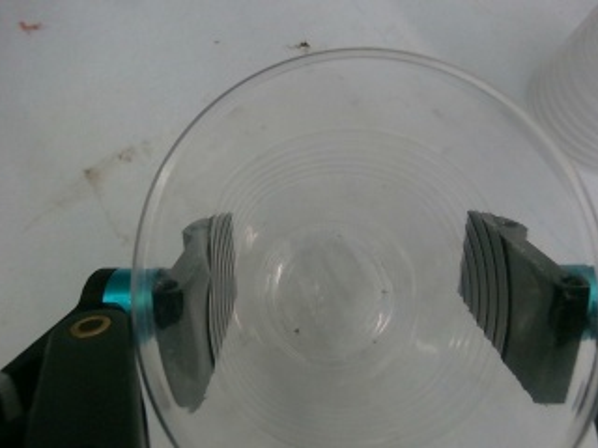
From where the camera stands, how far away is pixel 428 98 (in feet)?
0.645

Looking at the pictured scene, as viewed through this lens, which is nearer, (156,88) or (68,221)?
(68,221)

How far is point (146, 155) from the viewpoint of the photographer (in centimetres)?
18.2

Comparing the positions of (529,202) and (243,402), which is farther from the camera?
(529,202)

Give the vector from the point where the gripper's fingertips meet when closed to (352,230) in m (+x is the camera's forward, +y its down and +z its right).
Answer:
(0.059, -0.004, 0.012)

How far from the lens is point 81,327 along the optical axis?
66 millimetres

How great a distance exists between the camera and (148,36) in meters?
0.205

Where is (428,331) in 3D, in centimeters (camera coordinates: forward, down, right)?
(15.8, 4.2, 5.1)

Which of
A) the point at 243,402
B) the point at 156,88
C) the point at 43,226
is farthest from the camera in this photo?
the point at 156,88

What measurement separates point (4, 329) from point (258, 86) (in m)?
0.146

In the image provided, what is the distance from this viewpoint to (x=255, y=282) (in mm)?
164

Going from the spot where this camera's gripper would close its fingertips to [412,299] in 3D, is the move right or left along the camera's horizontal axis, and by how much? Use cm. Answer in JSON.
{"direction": "right", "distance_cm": 3.5}

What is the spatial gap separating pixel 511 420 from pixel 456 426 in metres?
0.020

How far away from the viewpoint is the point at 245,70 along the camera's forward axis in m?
0.199

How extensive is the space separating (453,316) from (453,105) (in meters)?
0.102

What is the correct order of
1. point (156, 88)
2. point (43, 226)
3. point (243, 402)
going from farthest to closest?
1. point (156, 88)
2. point (43, 226)
3. point (243, 402)

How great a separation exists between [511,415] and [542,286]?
9.5cm

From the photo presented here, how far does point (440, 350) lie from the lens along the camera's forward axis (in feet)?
0.507

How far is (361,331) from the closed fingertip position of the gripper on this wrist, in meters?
0.057

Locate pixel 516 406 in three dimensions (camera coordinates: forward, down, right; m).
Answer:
(0.145, 0.066, 0.079)

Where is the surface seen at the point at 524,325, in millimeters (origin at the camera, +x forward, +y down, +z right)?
(81, 21, 46)

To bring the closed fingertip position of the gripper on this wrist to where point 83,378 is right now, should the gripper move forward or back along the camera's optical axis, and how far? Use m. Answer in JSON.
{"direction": "back", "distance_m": 0.057}

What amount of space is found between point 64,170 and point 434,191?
163 mm

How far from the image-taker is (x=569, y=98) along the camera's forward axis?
0.574ft

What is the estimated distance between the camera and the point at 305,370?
14.7cm

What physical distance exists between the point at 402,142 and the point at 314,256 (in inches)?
2.71

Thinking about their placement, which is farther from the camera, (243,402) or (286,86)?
(286,86)
